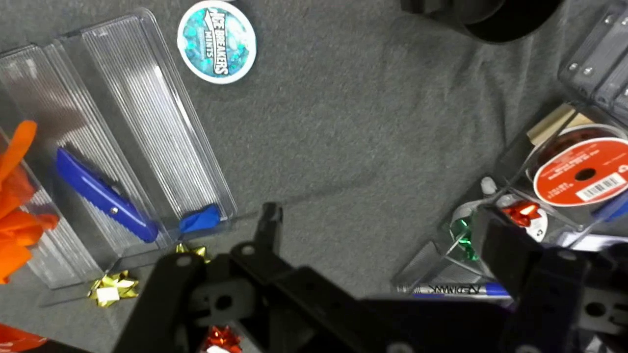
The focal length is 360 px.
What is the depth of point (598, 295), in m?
0.111
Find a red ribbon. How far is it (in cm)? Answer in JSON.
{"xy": [584, 172], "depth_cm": 39.2}
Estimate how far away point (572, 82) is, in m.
0.388
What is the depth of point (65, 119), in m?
0.410
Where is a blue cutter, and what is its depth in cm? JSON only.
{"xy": [105, 193], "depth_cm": 43.0}
